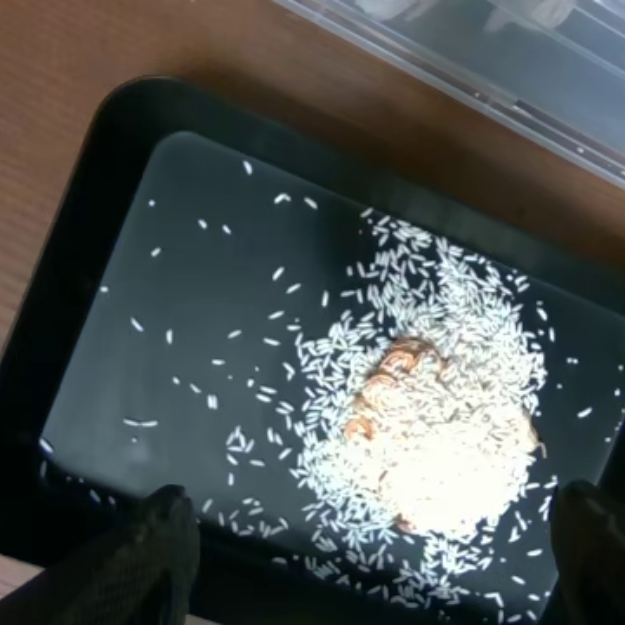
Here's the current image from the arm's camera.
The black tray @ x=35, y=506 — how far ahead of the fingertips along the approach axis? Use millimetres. approximately 107 millimetres
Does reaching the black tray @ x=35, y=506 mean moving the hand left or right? left
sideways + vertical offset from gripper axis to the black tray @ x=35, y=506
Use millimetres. left by 141 millimetres and down by 106 millimetres
